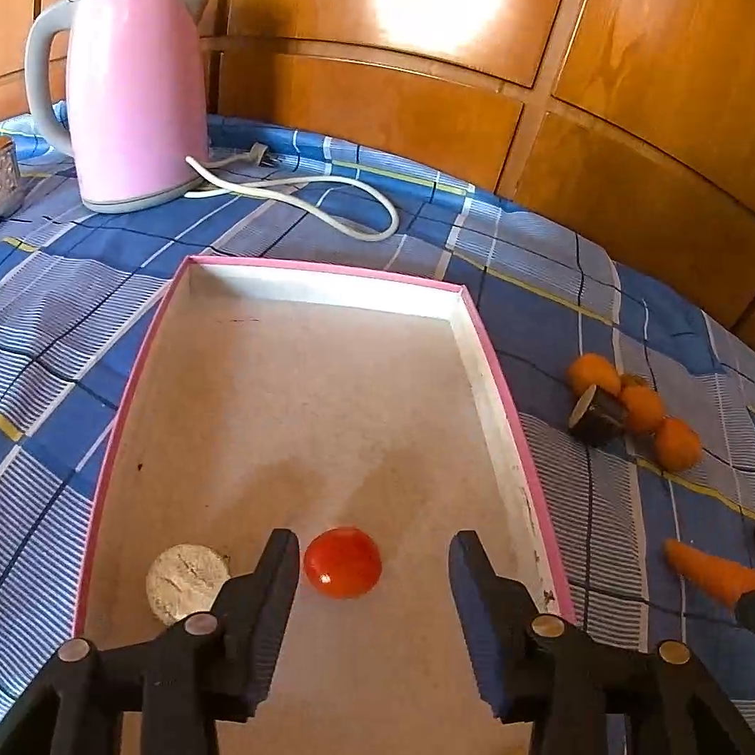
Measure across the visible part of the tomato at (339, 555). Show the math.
Actual size ≈ 2.7 cm
Edges: (333, 528), (350, 597)
Size in pixels = √((350 - 333)² + (597 - 528)²) = 71 px
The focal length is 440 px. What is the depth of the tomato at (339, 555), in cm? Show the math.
Depth = focal length · actual size / size in pixels = 440 · 2.7 / 71 = 16.7 cm
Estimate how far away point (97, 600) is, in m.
0.13
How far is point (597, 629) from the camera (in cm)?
18.2
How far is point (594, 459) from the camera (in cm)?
25.7
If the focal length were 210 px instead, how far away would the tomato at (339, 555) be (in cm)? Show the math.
Depth = focal length · actual size / size in pixels = 210 · 2.7 / 71 = 8.0 cm
